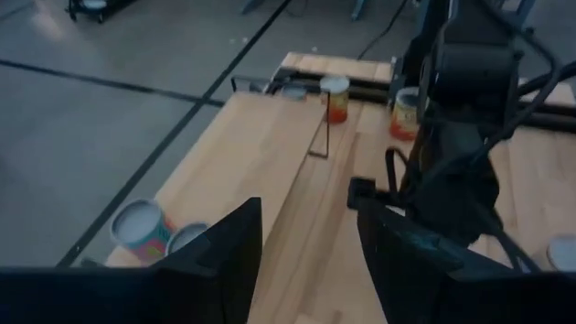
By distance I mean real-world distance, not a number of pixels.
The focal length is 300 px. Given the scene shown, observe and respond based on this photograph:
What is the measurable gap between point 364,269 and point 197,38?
10.092 ft

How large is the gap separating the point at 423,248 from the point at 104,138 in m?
2.483

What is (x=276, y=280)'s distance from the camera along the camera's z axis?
0.505 metres

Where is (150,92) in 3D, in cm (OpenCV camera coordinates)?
(-114.7, -57.5, 246.3)

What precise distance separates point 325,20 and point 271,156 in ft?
9.716

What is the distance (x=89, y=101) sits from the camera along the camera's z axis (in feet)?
8.090

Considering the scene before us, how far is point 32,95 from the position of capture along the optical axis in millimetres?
2584

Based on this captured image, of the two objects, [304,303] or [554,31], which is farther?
[554,31]

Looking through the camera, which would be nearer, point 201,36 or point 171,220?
point 171,220

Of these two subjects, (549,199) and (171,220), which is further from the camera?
(549,199)

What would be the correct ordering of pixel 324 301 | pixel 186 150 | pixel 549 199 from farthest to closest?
pixel 186 150, pixel 549 199, pixel 324 301

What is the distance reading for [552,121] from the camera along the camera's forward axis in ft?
2.166

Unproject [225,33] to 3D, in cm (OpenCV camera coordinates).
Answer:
(-64.6, -132.6, 305.4)

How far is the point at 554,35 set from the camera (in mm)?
2324

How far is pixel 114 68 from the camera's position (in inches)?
109.49

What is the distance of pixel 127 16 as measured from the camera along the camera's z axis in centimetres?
353.3

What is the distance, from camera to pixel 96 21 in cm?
352.7

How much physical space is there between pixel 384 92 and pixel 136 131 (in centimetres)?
194.0

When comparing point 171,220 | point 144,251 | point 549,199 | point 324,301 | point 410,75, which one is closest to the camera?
point 144,251

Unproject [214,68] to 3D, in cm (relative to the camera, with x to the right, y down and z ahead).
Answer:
(-65.5, -83.5, 263.9)

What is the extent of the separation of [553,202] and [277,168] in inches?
20.69

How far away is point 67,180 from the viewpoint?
6.223 feet

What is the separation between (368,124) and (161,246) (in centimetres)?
54.6
